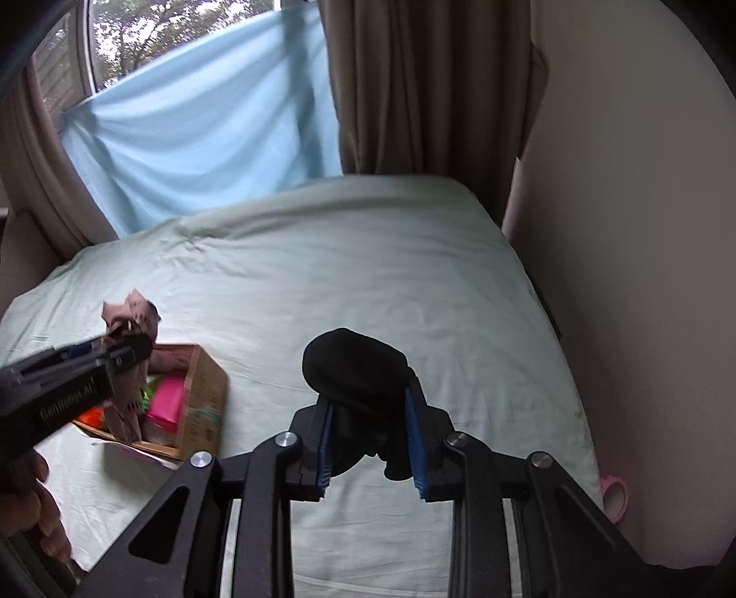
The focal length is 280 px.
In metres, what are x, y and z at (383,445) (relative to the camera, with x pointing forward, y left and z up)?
(0.102, -0.006, -0.052)

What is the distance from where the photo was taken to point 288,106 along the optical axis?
2.283ft

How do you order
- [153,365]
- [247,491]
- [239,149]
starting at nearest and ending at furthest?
[247,491]
[153,365]
[239,149]

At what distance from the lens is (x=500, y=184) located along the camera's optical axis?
71.2 centimetres

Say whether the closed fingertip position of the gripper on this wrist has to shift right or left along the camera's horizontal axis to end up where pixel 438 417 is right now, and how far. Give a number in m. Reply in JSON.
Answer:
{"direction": "right", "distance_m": 0.022}

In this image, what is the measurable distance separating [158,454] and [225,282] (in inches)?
14.96

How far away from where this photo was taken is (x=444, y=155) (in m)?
0.706

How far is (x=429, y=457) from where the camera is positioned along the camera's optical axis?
0.231 feet

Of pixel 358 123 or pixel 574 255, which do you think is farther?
pixel 358 123

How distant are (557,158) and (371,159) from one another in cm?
48.0

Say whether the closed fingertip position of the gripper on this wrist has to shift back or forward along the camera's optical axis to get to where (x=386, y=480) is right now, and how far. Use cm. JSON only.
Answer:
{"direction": "forward", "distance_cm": 17.2}

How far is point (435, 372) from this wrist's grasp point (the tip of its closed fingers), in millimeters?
277

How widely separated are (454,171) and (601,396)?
72.7 cm

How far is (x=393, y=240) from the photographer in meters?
0.559

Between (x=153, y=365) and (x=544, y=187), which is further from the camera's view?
(x=544, y=187)

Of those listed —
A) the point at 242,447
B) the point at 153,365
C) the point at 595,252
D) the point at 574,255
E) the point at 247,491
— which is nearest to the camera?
the point at 247,491

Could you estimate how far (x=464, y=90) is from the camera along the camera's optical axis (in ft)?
1.815

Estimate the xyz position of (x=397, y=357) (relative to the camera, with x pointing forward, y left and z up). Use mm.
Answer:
(114, -12, -19)

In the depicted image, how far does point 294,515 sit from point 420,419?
0.310 meters

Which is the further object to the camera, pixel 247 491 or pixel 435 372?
pixel 435 372

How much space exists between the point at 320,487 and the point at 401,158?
0.780m

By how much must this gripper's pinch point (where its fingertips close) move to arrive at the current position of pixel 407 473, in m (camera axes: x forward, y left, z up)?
(-0.026, -0.015, -0.031)

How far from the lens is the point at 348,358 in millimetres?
109

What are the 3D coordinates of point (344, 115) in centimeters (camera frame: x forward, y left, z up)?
(58.1, 6.0, 48.9)

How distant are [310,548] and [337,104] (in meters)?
0.866

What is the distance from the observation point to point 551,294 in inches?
24.35

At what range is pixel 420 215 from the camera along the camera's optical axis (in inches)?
23.42
